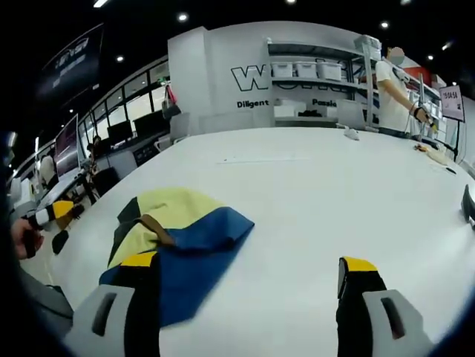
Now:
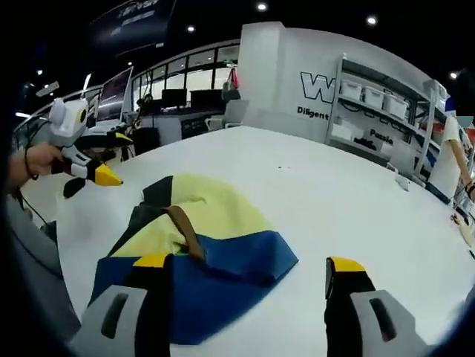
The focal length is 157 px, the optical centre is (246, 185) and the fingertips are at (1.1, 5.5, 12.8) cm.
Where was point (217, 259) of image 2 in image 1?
[185, 241]
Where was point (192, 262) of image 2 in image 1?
[167, 250]
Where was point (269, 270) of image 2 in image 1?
[227, 235]
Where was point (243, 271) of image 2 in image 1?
[208, 243]
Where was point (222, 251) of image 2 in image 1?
[188, 235]
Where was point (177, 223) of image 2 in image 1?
[147, 226]
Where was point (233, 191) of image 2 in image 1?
[187, 190]
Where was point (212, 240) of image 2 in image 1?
[179, 230]
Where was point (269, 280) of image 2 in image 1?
[229, 242]
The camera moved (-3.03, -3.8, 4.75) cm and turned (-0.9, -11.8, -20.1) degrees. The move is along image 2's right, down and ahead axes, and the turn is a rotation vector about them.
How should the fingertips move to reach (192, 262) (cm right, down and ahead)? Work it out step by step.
In image 1: (167, 250)
Lens distortion: too large to triangulate
Depth by eye ≈ 15.5 cm
Right of the camera ≈ -6.1 cm
Down from the camera ≈ 8.7 cm
From the fingertips = (right, down, depth) - fingertips = (-6.1, 8.7, 15.5) - (1.1, 5.5, 12.8) = (-7.2, 3.2, 2.7) cm
Between the fingers? no
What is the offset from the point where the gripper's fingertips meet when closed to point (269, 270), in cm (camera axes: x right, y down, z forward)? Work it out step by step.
In image 1: (227, 235)
Lens distortion: too large to triangulate
Depth by eye ≈ 15.8 cm
Right of the camera ≈ 2.5 cm
Down from the camera ≈ 9.5 cm
From the fingertips = (right, down, depth) - fingertips = (2.5, 9.5, 15.8) - (1.1, 5.5, 12.8) = (1.4, 4.0, 3.0) cm
Between the fingers? no
